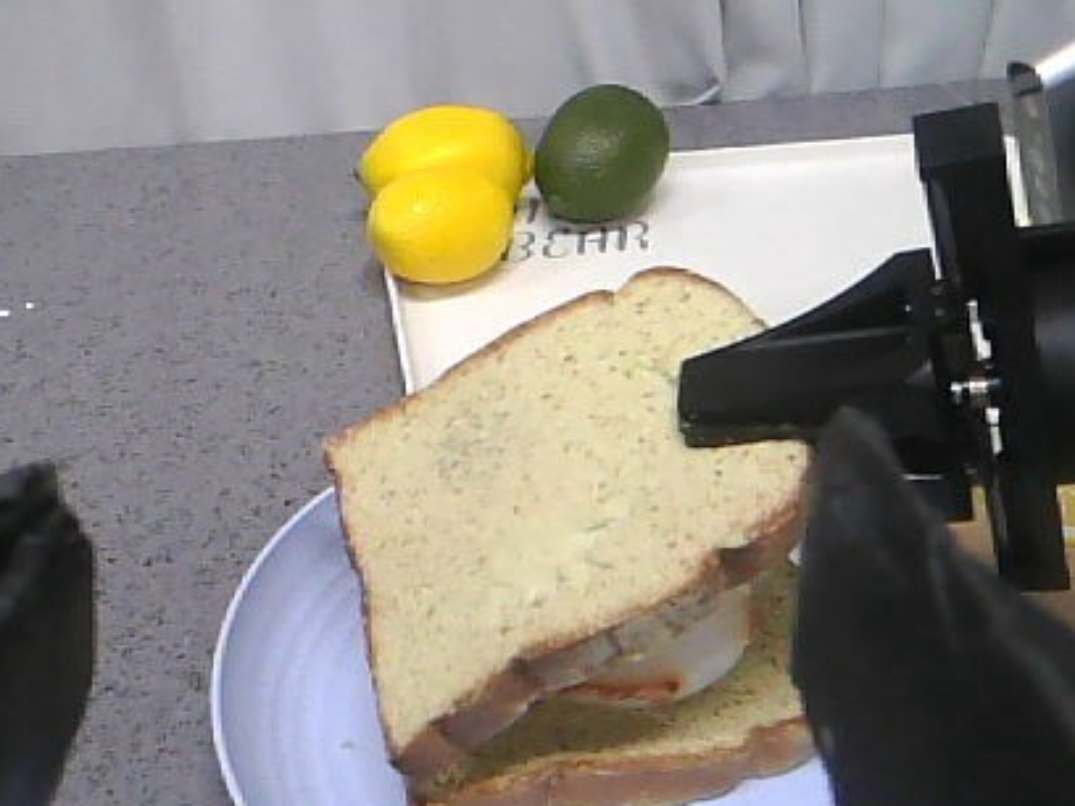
Estimate the lime at <604, 151>'s real width, not how big it looks in the image.
0.068 meters.
Work out how far the lime at <604, 151> is from the camera's viewpoint.
0.655 meters.
